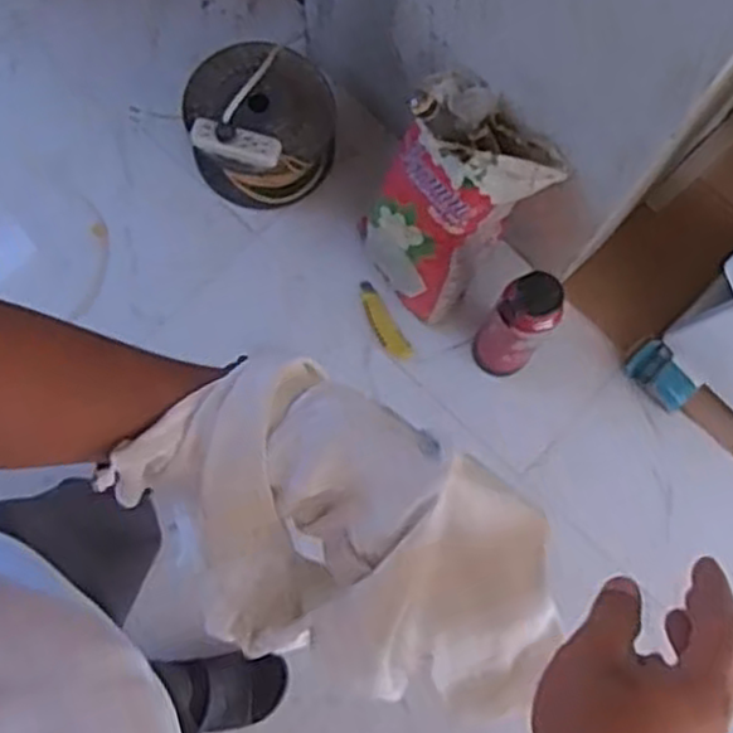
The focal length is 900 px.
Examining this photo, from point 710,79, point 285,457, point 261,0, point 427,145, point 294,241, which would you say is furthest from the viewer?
point 261,0

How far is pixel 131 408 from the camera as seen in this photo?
477mm

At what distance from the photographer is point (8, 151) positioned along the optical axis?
68.54 inches

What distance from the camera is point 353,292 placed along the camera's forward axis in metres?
1.596

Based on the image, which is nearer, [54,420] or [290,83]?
[54,420]

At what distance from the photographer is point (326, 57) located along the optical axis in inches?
62.41

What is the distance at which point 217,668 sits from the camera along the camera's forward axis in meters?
1.434

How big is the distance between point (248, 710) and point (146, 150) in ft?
3.235

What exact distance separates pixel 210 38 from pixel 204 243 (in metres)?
0.464

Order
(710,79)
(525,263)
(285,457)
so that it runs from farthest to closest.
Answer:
(525,263), (710,79), (285,457)

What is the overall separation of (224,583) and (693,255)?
1.377 metres

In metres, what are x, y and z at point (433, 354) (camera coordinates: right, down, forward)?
(0.116, -0.021, 1.572)

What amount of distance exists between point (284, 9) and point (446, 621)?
155.9 centimetres

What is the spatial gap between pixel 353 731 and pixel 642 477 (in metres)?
0.639

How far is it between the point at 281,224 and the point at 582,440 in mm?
657

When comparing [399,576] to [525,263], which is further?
[525,263]

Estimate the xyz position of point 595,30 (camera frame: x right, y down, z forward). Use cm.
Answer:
(27.3, -40.1, 108.1)

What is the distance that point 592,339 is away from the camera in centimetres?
158.6

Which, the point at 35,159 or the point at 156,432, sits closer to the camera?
the point at 156,432

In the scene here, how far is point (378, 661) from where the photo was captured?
512mm

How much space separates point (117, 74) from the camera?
182.6 centimetres

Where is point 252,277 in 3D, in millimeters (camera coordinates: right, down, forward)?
(-205, -160, 1622)

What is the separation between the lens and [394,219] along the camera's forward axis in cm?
141.6
